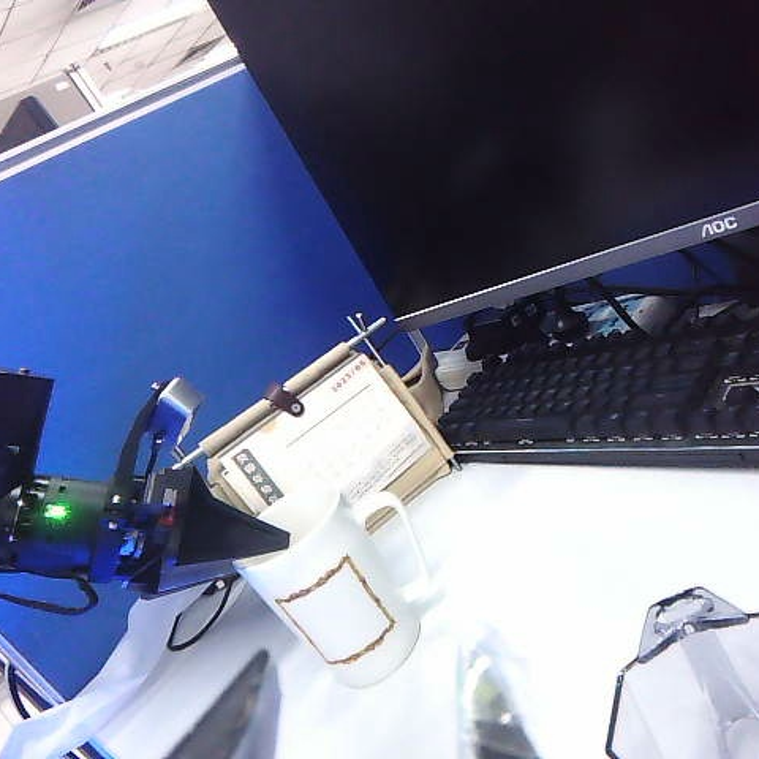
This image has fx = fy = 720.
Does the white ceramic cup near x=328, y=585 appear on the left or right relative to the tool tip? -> left
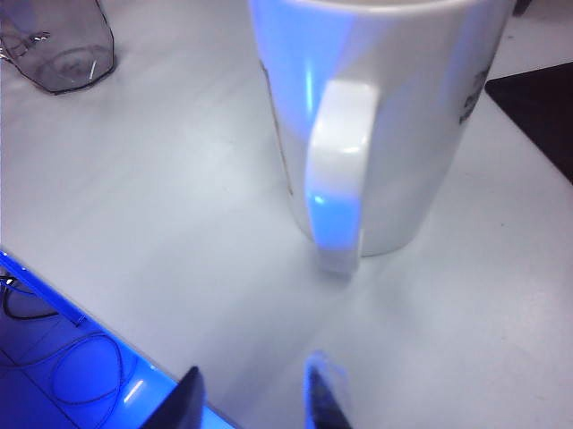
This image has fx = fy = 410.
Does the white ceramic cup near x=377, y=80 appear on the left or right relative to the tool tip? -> right
